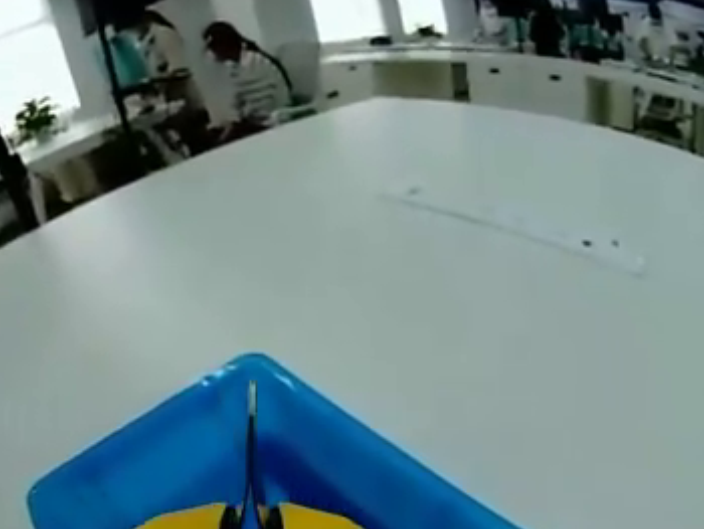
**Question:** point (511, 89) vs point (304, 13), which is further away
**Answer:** Point (304, 13)

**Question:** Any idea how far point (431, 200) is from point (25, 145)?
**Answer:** About 2.997 metres

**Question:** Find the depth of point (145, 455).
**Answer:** About 0.149 metres

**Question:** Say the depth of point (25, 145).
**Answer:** About 2.221 metres

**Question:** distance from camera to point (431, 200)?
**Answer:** About 0.457 metres

